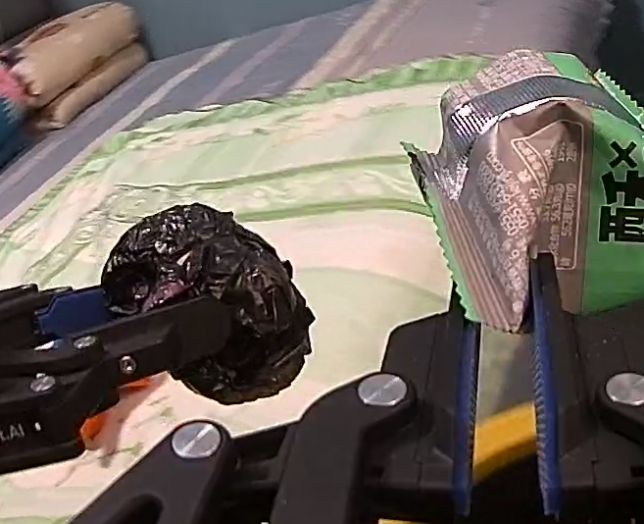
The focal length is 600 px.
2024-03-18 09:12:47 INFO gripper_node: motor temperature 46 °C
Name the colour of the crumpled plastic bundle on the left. Black
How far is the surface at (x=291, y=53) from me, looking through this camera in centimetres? 157.3 cm
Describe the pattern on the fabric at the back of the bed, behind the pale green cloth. It has broad stripes in muted greyish and lighter tones.
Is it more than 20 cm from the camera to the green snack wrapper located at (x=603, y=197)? nope
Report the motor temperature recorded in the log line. 46 °C
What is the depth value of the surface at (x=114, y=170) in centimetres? 112.6 cm
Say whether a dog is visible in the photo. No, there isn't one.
